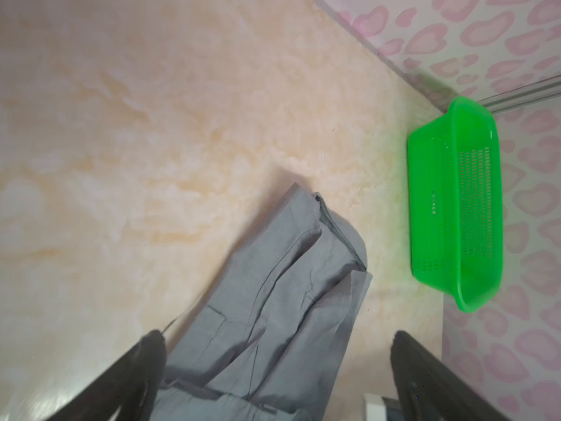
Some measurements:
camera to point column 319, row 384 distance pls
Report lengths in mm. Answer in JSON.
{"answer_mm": 329}
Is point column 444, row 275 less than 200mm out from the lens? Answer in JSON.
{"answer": false}
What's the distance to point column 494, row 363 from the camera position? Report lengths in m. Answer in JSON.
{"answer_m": 0.567}
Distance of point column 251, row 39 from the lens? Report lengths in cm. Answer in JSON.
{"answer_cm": 29.6}
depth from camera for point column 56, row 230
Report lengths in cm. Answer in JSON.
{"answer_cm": 18.5}
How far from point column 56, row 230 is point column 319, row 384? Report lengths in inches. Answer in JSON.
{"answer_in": 13.6}
